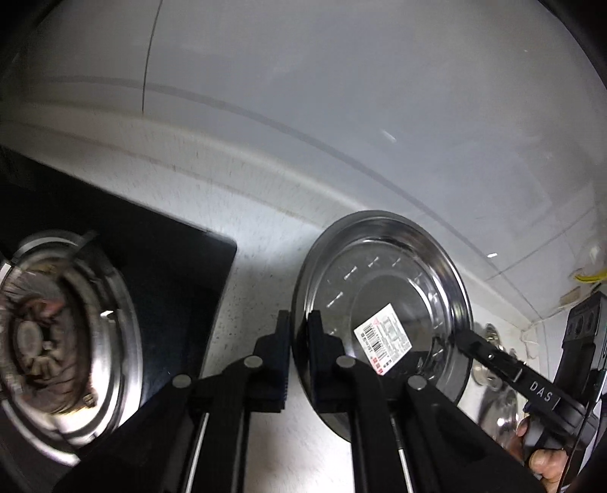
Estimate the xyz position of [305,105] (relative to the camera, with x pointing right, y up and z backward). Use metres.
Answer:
(0.004, 0.122, -0.162)

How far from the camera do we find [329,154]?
20.0 cm

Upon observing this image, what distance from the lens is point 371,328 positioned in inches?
5.86

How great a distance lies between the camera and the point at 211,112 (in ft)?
0.565

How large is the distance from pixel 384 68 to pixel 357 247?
142mm

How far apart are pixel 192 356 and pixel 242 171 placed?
176mm

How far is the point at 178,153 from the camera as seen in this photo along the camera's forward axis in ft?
0.649

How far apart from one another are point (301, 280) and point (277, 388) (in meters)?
0.065

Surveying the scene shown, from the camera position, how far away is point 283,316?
0.114 meters

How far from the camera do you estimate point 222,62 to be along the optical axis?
5.18 inches

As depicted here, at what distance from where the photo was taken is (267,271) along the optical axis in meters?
0.224

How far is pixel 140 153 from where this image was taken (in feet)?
0.642

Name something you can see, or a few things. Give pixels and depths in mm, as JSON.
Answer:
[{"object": "black gas stove", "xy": [159, 273], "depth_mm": 173}, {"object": "barcode sticker", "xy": [383, 340], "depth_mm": 149}]

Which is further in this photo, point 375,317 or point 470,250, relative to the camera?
point 470,250

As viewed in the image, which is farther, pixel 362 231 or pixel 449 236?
pixel 449 236

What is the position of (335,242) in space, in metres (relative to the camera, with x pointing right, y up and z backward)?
(0.022, 0.009, -0.150)

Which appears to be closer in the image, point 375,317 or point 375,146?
point 375,317

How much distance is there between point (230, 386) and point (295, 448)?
0.508 feet
